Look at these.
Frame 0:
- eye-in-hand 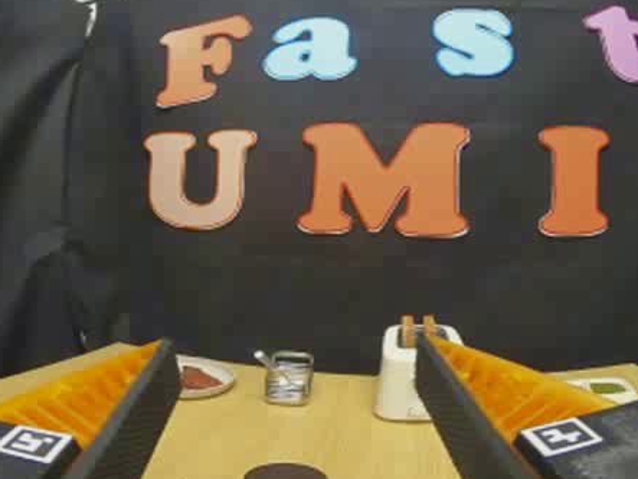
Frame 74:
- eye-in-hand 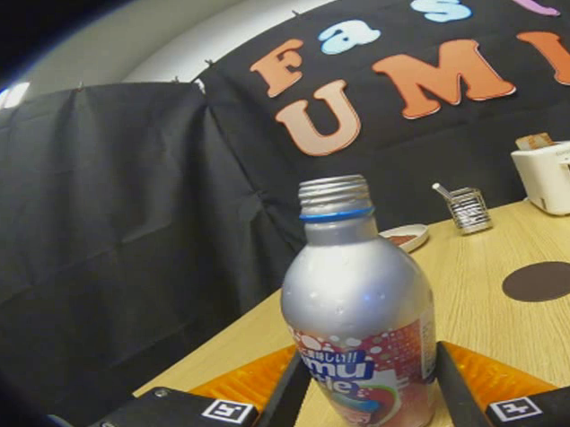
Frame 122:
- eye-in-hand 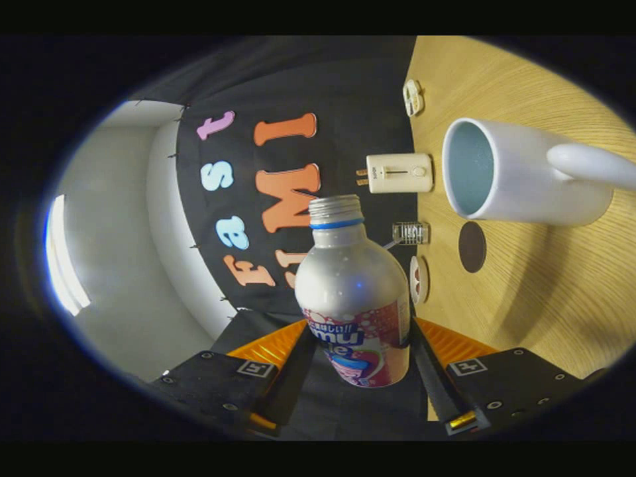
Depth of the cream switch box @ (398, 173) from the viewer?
around 481 millimetres
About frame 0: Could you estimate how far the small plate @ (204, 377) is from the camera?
around 918 millimetres
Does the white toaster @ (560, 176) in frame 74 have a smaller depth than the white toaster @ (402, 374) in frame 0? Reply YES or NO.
YES
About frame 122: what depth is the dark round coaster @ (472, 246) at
around 283 millimetres
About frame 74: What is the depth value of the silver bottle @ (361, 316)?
around 96 millimetres
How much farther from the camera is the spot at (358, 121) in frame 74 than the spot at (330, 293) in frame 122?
834 millimetres
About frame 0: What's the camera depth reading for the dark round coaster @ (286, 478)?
around 566 millimetres
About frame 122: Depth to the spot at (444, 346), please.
around 87 millimetres
